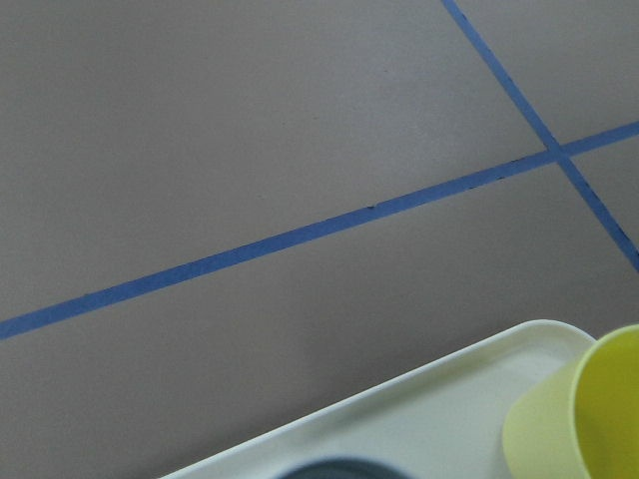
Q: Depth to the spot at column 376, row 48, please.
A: 34.1 centimeters
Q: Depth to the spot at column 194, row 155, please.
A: 29.3 centimeters
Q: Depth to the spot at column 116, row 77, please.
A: 31.8 centimeters
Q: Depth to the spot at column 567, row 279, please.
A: 26.7 centimeters
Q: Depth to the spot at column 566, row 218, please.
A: 28.5 centimeters
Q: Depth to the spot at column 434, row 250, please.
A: 27.2 centimeters
